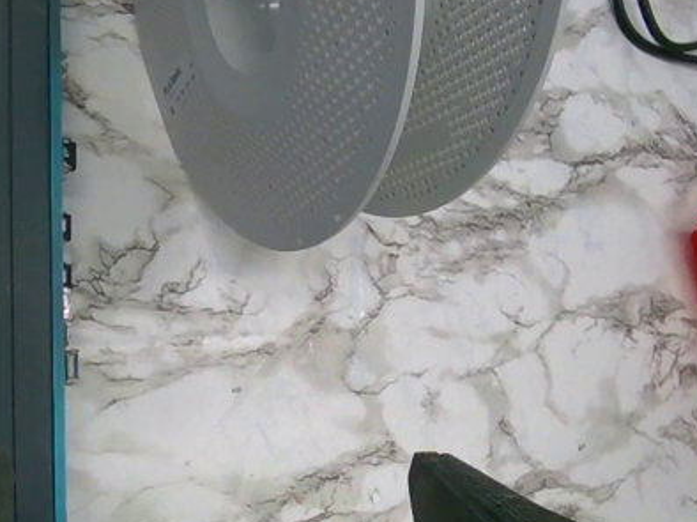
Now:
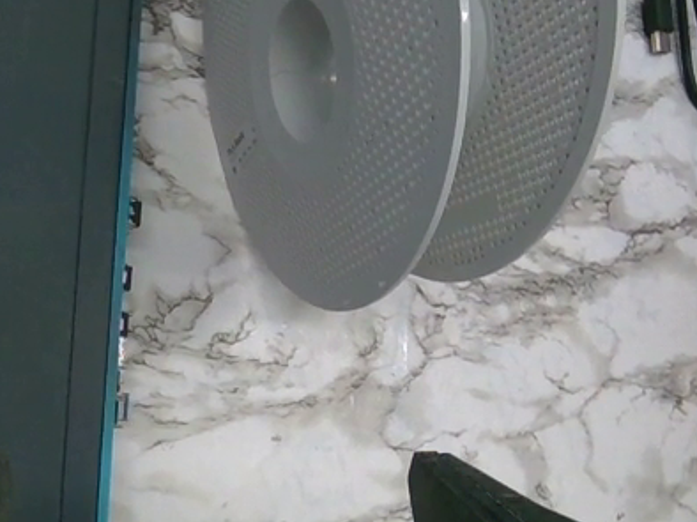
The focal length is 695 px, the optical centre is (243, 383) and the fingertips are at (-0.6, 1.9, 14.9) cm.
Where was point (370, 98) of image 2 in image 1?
[318, 17]
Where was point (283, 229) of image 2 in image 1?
[229, 165]
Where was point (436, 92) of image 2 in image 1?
[389, 4]
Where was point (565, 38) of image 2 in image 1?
out of view
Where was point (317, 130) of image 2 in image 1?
[260, 58]
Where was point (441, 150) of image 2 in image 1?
[397, 67]
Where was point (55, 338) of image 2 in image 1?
out of view
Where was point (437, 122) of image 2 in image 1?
[392, 37]
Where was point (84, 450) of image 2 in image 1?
[34, 415]
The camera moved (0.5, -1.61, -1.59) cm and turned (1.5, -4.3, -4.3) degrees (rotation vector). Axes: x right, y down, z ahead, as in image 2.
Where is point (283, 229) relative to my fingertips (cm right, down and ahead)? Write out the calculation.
In image 1: (229, 165)
Lens distortion: small
With the camera's turn undone = (229, 165) rotated by (-1.5, 4.3, 4.3) degrees = (297, 186)
Parallax in y = 186 - 229 = -43 px
Pixels from centre = 186 - 383 = -197 px
Depth = (focal length × move down - pixels from centre × move ahead) / parallax = (695 × (-1.61) - (-197) × (-1.59)) / (-43) = (-1118.95 - 313.23) / (-43) = -1432.18 / (-43) = 33.3 cm
Right of the camera = (x - centre x) × depth / focal length = (283 - 243) × 33.3 / 695 = 1.9 cm
Down from the camera = (y - centre y) × depth / focal length = (229 - 383) × 33.3 / 695 = -7.4 cm
Offset = (right, down, depth) - fingertips = (1.9, -7.4, 33.3) - (-0.6, 1.9, 14.9) = (2.5, -9.3, 18.4) cm
If I closed now, would that point be between the fingertips? no
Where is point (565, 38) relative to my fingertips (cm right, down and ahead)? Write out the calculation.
In image 1: out of view, so can't triangulate
Depth ≈ 23.4 cm
Right of the camera ≈ 11.0 cm
Down from the camera ≈ -11.8 cm
Offset = (right, down, depth) - fingertips = (11.0, -11.8, 23.4) - (-0.6, 1.9, 14.9) = (11.6, -13.7, 8.5) cm
If I closed now, would that point be between the fingertips? no
